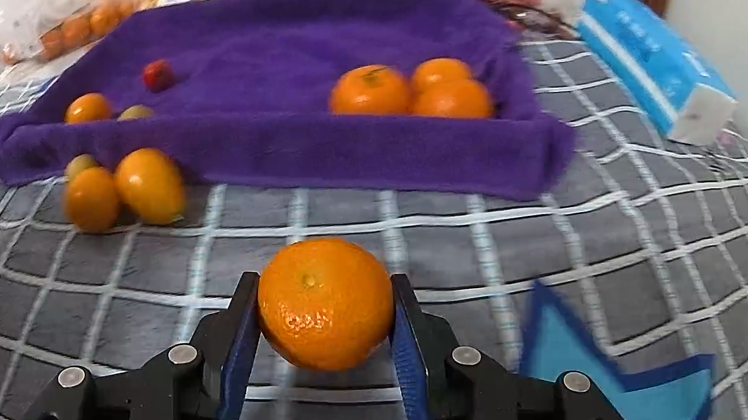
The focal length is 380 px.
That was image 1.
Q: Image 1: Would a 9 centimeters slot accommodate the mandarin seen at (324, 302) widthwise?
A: Yep
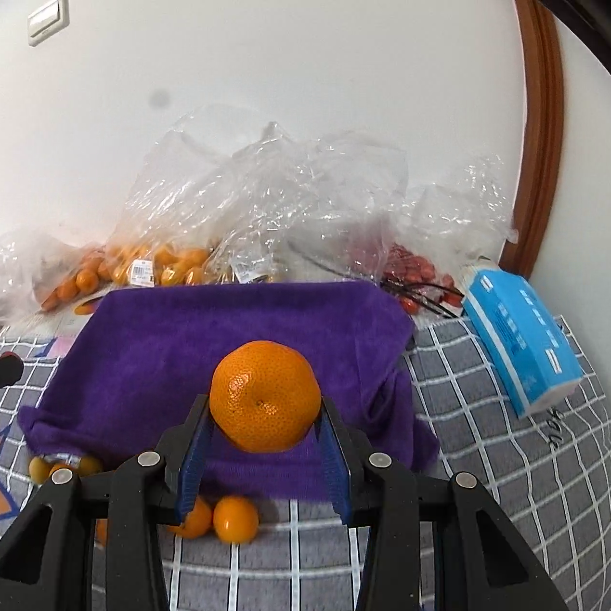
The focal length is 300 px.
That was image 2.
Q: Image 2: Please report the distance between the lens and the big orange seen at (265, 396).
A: The camera sees the big orange seen at (265, 396) at a depth of 9.9 centimeters.
